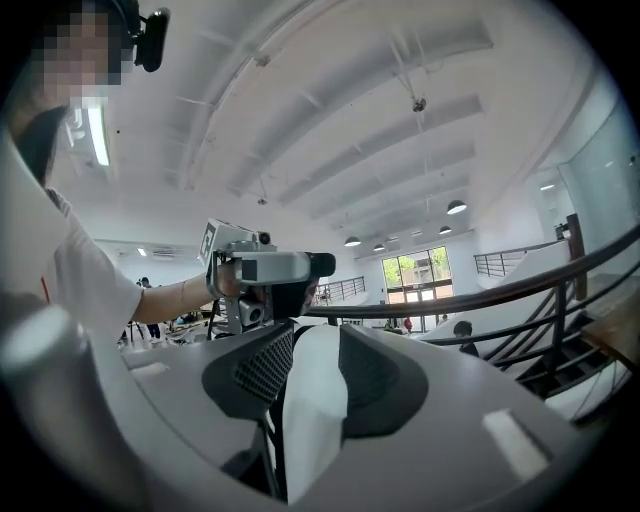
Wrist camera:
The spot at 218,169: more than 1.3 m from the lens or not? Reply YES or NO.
YES

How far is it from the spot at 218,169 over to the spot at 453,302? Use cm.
Around 377.9 cm, point to point.

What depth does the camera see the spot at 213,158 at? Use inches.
Around 84.9 in.

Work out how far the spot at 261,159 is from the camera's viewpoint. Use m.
Looks like 2.542 m.

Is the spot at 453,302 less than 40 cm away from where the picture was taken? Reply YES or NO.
NO

